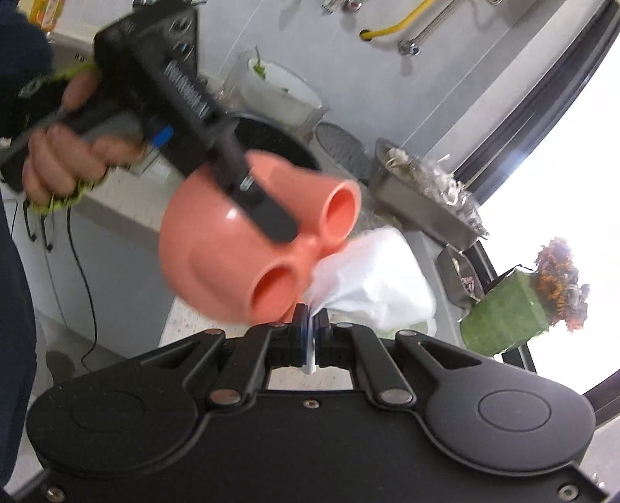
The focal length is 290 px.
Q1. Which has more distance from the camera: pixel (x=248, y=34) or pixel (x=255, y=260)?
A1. pixel (x=248, y=34)

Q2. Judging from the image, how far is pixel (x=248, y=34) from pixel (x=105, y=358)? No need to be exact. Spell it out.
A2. forty-five inches

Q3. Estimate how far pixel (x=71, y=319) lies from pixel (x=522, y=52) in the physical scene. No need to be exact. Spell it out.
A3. sixty-one inches

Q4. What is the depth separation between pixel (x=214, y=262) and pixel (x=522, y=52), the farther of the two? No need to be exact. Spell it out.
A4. fourteen inches

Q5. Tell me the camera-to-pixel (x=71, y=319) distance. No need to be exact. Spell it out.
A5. twenty-six inches

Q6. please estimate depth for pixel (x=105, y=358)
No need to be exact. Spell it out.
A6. thirty-one inches

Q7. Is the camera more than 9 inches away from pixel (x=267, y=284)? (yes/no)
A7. no

